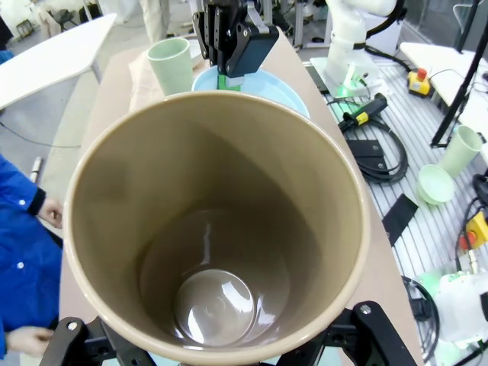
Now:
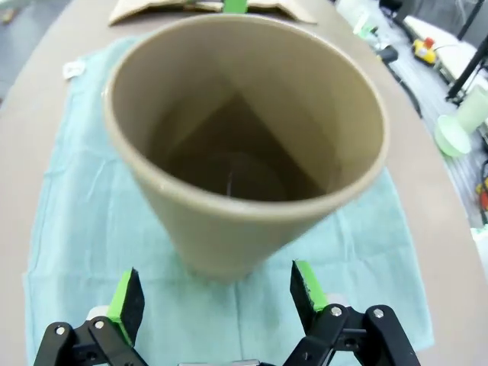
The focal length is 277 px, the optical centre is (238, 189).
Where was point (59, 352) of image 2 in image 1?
on the gripper
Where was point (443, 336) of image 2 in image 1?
out of view
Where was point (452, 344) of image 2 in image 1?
out of view
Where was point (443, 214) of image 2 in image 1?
[377, 294]
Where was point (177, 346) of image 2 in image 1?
out of view
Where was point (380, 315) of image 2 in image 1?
on the gripper
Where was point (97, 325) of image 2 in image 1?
on the gripper
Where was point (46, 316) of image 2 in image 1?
out of view
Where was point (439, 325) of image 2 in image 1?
out of view
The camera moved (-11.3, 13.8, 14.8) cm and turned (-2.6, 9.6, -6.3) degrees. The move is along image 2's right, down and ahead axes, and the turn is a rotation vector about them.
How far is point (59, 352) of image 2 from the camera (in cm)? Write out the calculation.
In image 1: it moves with the camera, so can't triangulate
Estimated depth ≈ 6.9 cm
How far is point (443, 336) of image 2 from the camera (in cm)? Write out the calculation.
In image 1: out of view, so can't triangulate
Estimated depth ≈ 19.5 cm
